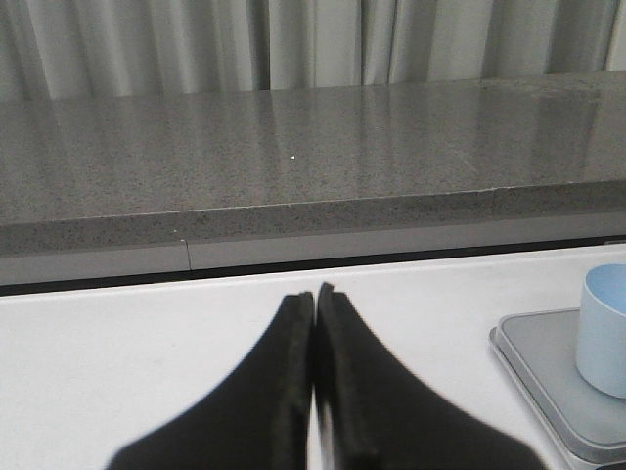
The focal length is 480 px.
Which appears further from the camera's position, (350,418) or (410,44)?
(410,44)

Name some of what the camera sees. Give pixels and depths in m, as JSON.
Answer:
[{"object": "scale", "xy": [548, 376], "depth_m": 0.386}]

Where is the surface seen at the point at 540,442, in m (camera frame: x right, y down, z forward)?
(0.175, 0.176, 0.373)

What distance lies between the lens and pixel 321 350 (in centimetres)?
10.3

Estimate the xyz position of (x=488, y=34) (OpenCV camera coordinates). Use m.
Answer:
(0.408, -0.416, 1.129)

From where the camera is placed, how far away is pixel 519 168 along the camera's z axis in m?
0.625

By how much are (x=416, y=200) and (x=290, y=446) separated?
521 mm

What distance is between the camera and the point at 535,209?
59.1 centimetres

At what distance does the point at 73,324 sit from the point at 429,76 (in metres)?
0.975

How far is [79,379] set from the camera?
1.468 ft

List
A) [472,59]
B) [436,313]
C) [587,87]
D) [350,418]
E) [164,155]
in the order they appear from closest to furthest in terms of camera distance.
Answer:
1. [350,418]
2. [436,313]
3. [164,155]
4. [587,87]
5. [472,59]

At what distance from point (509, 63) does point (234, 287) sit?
37.92 inches

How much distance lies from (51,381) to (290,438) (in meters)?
0.468

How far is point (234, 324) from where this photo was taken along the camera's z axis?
20.02 inches

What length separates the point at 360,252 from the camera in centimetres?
59.8

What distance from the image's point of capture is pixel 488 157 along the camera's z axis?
66.9 centimetres

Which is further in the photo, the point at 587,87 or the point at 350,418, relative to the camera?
the point at 587,87

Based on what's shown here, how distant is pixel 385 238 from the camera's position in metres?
0.591
